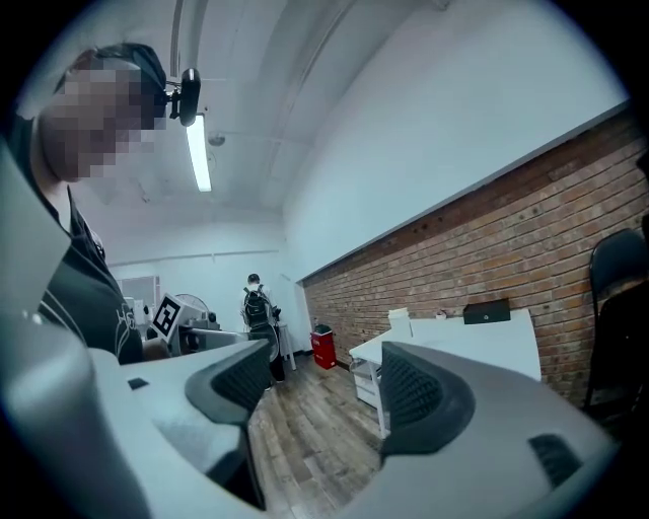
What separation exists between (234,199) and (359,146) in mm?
2442

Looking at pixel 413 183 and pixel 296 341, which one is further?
pixel 296 341

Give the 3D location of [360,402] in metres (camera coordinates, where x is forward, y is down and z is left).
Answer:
(1.086, 1.282, -0.333)

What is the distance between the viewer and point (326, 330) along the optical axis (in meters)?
2.053

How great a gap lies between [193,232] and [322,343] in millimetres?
2804

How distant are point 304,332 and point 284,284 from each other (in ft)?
3.235

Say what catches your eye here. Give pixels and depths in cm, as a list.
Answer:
- person [255, 304]: 160.6 cm

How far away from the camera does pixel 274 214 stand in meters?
3.039

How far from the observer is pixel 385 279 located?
48.42 inches

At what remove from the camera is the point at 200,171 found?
142.6 cm

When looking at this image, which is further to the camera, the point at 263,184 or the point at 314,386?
the point at 263,184

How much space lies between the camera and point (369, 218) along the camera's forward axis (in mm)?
1160

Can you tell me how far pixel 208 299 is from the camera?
2.067 m

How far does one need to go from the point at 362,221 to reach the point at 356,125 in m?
0.945

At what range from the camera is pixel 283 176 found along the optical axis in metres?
2.319

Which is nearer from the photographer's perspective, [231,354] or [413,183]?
[231,354]

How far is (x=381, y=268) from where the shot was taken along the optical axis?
126.0 cm

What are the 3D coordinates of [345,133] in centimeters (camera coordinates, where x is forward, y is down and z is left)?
(126.7, -131.5, -21.5)
